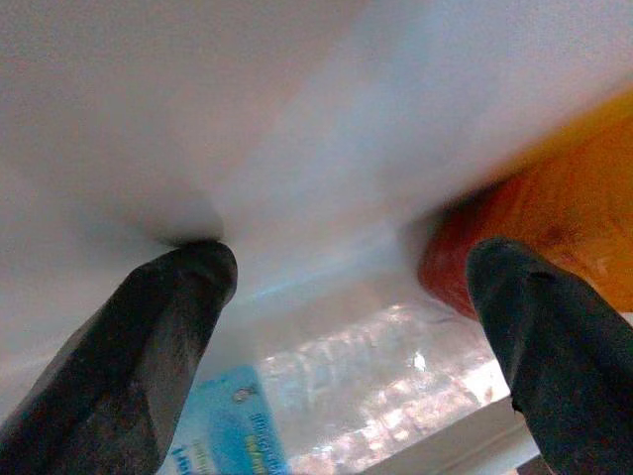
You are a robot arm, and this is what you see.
Question: In this picture, how far from the camera is the spot at pixel 238,216 in meters? Just the number.
Answer: 0.086

Question: Could you estimate how far the spot at pixel 128,318 is from the camera in meters? Just the number.
Answer: 0.064

Question: What's the distance from my viewpoint to the spot at pixel 177,311 in meters? Just the number.
Answer: 0.071

